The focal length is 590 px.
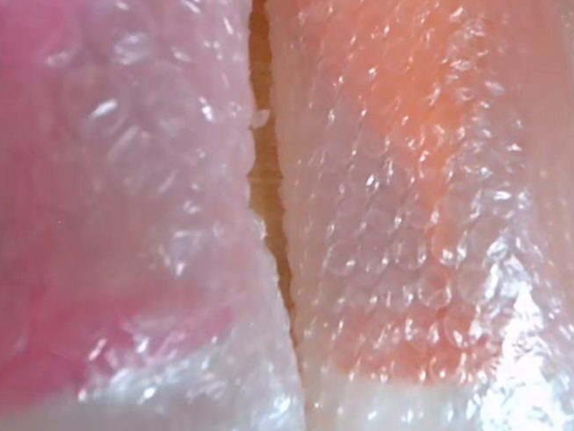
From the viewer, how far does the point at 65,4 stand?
9.5 cm

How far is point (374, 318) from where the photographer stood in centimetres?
16.6

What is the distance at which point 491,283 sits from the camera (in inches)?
6.22

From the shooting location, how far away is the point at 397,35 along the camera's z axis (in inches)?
6.05

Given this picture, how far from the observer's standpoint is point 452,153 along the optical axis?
155 millimetres
